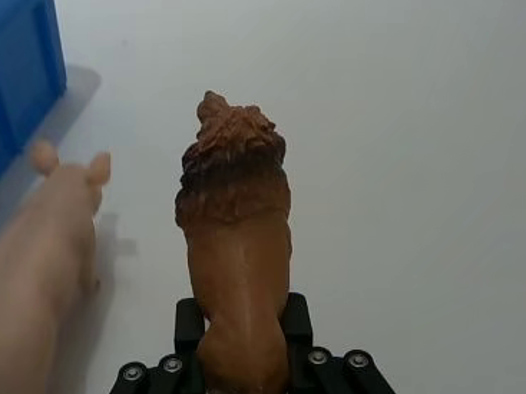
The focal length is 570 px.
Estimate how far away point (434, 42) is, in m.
0.359
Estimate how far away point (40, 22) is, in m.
0.262
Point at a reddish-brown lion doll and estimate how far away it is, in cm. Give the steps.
Position in the image: (232, 239)
Edges: (188, 260), (289, 257)
Span in the image = √((289 - 188)² + (260 - 257)²) = 101 px
Actual span ≈ 2.8 cm
Distance = focal length × actual span / span in the image = 570 × 2.8 / 101 = 15.8 cm
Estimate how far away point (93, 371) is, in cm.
19.3
